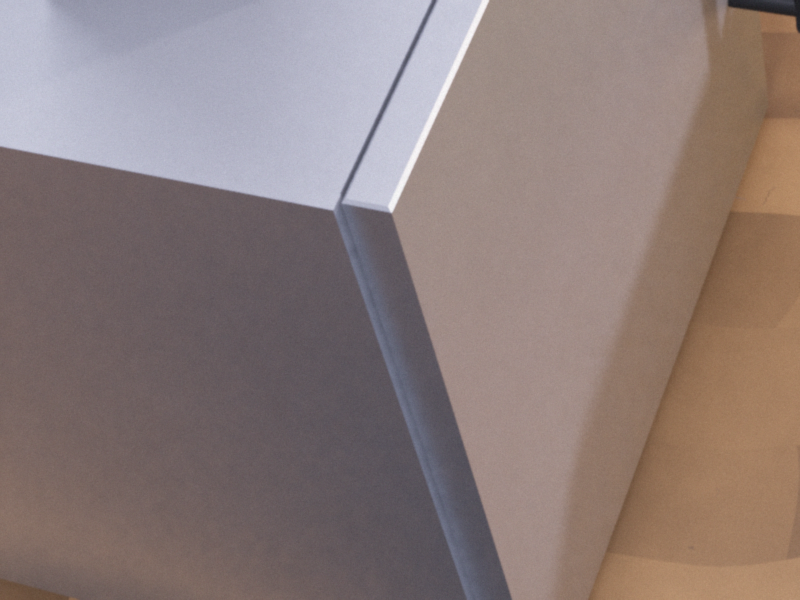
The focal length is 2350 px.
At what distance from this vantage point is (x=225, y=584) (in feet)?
2.71

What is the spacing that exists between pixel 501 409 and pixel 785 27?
0.34 meters

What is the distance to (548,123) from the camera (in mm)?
700

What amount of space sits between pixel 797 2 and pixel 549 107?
0.19m

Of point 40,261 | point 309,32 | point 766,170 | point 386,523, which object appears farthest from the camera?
point 766,170

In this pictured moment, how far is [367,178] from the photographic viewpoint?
1.976ft

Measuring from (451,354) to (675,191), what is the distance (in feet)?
0.72

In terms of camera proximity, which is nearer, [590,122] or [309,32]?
[309,32]

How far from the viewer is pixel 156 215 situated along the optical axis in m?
0.63

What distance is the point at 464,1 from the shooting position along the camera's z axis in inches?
24.88

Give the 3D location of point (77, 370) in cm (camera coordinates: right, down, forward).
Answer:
(-10.0, 2.2, 72.9)

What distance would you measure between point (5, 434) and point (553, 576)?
0.627 feet

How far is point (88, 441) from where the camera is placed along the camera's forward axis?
2.524 feet

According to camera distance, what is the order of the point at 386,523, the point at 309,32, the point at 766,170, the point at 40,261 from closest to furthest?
the point at 309,32
the point at 40,261
the point at 386,523
the point at 766,170

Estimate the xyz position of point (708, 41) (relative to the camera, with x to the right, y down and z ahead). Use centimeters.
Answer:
(11.2, -9.4, 85.5)

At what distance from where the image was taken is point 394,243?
0.61 metres

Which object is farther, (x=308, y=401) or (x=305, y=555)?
(x=305, y=555)

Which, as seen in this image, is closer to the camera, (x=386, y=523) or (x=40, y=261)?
(x=40, y=261)

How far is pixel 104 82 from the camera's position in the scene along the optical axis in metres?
0.64

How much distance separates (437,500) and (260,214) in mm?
142

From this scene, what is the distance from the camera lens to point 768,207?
3.078 feet

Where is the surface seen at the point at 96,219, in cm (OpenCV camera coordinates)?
(-8.3, -2.2, 64.6)

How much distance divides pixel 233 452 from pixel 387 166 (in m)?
0.16
